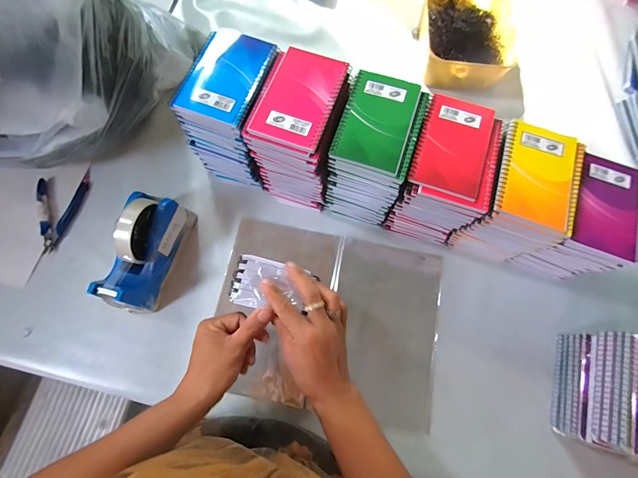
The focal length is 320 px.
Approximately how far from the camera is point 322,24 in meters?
0.63

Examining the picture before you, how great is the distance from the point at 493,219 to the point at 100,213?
57.9 centimetres

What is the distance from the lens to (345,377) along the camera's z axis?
1.101 feet

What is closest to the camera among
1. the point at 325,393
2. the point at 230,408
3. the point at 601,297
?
the point at 325,393

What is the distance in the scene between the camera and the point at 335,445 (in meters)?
0.32

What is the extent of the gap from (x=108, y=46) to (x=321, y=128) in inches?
11.82

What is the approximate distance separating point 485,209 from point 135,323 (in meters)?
0.49

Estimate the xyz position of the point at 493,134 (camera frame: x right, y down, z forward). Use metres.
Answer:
(0.217, -0.130, 0.395)

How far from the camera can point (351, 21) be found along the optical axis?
25.05 inches

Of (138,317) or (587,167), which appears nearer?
(587,167)

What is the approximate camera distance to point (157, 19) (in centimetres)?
51.0

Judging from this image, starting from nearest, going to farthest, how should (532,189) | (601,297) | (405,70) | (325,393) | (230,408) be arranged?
(325,393)
(532,189)
(230,408)
(601,297)
(405,70)

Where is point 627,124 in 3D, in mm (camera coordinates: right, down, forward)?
(568, -212, 586)

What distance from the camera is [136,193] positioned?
0.44 metres

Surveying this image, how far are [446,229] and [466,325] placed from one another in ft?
0.49

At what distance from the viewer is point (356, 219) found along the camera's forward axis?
51.8 centimetres

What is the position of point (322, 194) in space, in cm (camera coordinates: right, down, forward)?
(0.5, -6.6, 46.9)

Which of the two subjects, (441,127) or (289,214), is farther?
(289,214)

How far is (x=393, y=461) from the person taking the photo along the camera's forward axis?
12.29 inches

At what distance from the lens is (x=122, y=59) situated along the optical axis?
42.5cm

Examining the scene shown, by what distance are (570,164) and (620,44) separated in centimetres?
50.0

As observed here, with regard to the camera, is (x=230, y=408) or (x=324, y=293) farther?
(x=230, y=408)

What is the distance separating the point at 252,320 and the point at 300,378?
79mm
